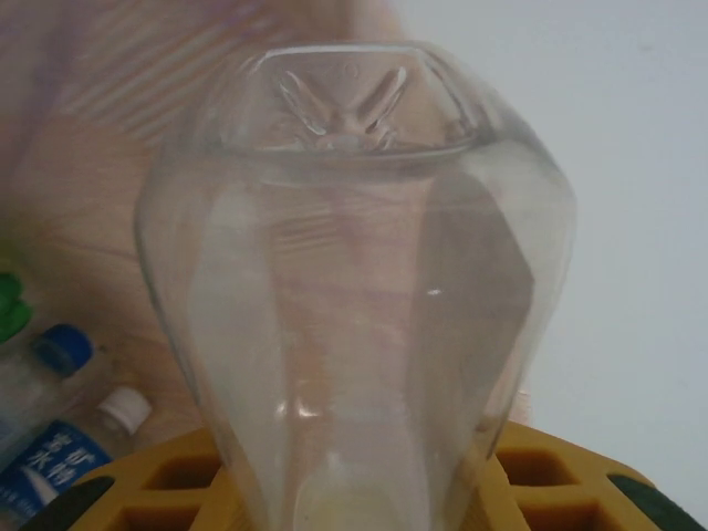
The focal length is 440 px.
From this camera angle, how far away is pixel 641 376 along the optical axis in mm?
504

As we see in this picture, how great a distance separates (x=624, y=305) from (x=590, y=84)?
9.36 inches

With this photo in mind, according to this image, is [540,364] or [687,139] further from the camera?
[540,364]

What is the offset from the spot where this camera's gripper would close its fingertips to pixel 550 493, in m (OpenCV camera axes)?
(0.025, -0.004, -0.035)

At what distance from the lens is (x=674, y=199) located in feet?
1.302

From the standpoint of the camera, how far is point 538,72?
0.390 m

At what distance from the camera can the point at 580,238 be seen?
0.450 m

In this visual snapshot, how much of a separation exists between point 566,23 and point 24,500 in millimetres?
506

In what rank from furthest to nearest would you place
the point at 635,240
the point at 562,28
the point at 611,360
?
1. the point at 611,360
2. the point at 635,240
3. the point at 562,28

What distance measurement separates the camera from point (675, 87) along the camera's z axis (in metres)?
0.356

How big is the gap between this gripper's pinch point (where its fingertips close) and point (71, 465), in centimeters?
24.3

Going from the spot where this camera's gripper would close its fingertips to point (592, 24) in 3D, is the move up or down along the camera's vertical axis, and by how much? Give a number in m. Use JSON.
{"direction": "up", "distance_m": 0.234}

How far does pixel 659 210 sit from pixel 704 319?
0.430 ft

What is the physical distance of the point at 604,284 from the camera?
0.465m

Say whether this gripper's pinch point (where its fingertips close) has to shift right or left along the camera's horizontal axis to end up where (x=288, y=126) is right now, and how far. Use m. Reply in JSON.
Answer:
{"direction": "left", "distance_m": 0.031}

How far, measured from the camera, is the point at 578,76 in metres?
0.379

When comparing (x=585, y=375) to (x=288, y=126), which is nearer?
(x=288, y=126)

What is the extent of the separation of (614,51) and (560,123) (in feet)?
0.223

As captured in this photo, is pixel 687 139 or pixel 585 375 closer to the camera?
pixel 687 139

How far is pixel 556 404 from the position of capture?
0.576m

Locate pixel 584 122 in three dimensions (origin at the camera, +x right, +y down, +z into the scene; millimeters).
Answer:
(215, -131, 395)

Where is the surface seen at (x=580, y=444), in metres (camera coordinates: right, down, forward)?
(0.319, 0.246, 0.596)

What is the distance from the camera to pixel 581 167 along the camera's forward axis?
0.416 metres

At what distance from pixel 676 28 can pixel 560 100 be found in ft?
0.299

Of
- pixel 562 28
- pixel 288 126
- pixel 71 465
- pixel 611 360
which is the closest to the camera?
pixel 288 126

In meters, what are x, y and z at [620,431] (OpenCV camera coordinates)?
(0.350, 0.215, 0.557)

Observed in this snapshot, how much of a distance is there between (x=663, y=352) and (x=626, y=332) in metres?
0.043
